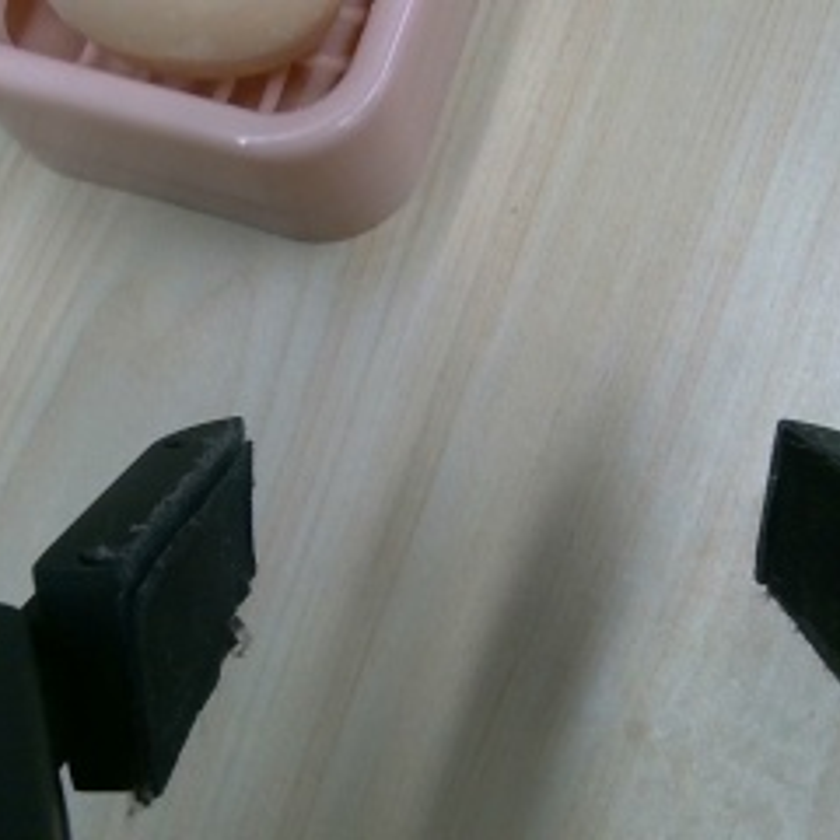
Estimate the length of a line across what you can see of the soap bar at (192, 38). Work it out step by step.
Real size ≈ 3.7 cm
Opposite edges: (89, 38), (320, 38)
Size in pixels = 320 - 89 = 231 px
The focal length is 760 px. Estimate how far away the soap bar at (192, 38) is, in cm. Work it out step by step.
Depth = focal length × real size / size in pixels = 760 × 3.7 / 231 = 12.2 cm
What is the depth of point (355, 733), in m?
0.136
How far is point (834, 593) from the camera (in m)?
0.085
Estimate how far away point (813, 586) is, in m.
0.088
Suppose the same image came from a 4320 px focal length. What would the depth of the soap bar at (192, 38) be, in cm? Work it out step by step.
Depth = focal length × real size / size in pixels = 4320 × 3.7 / 231 = 69.2 cm
